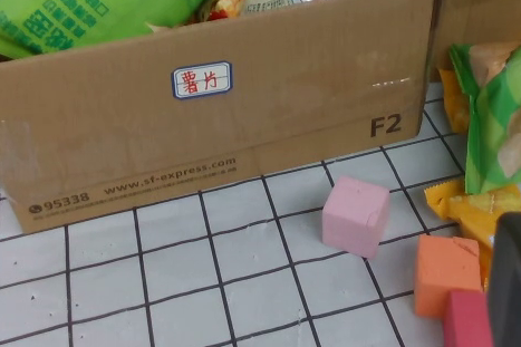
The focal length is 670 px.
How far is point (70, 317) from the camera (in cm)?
42.9
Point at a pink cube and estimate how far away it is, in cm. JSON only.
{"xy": [356, 210], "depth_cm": 43.7}
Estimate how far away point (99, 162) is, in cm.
44.7
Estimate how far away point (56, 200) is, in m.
0.460
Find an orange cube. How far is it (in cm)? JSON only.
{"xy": [447, 260], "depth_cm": 40.6}
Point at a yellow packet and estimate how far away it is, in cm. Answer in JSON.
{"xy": [478, 212], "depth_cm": 44.4}
